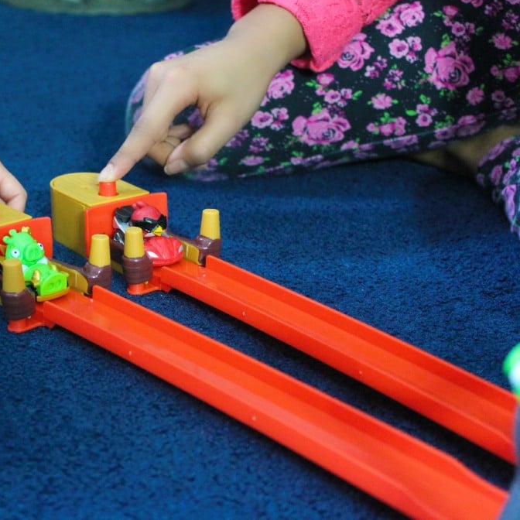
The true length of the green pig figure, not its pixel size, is 2.0 inches.
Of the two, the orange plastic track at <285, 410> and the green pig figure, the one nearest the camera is the orange plastic track.
